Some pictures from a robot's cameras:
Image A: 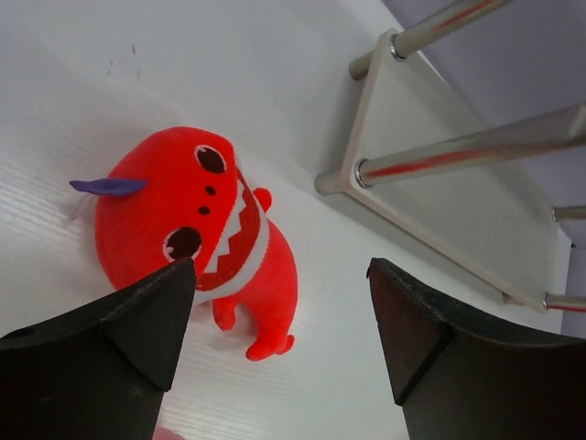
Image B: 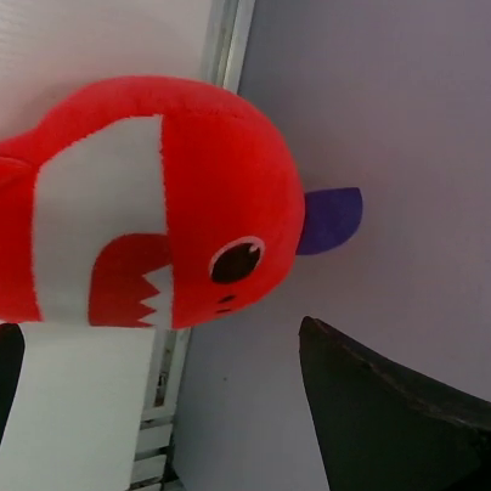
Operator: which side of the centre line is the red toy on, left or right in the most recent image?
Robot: left
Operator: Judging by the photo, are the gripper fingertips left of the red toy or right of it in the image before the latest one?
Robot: right
